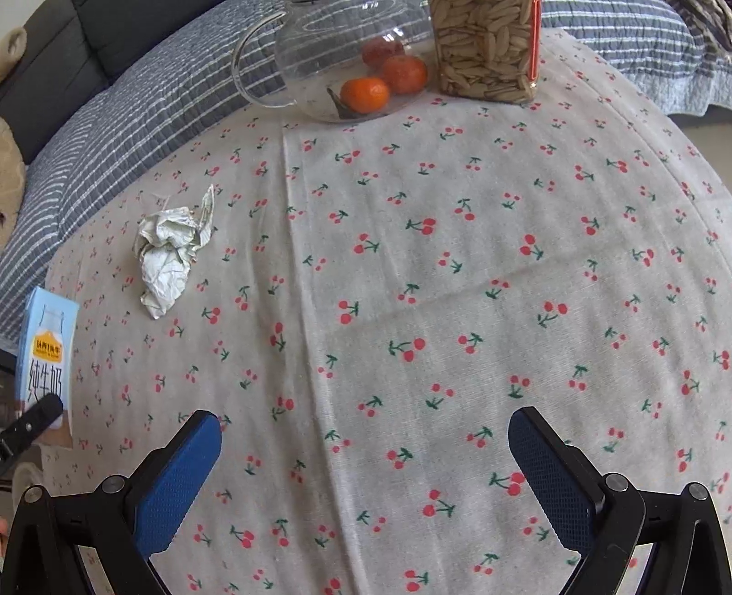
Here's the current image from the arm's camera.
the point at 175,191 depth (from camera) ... 297 mm
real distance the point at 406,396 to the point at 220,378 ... 124 mm
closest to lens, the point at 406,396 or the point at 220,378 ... The point at 406,396
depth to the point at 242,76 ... 297 mm
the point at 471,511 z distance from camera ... 141 mm
